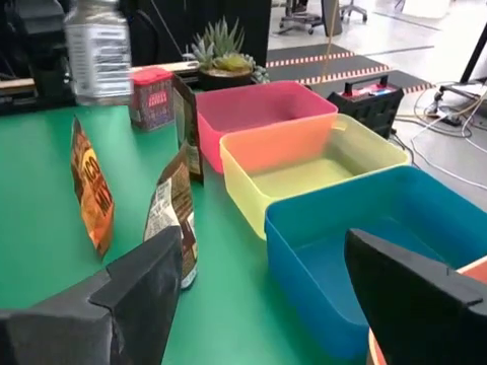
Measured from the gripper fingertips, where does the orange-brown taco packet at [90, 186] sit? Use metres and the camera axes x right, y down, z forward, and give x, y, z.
-0.137, -0.016, 0.177
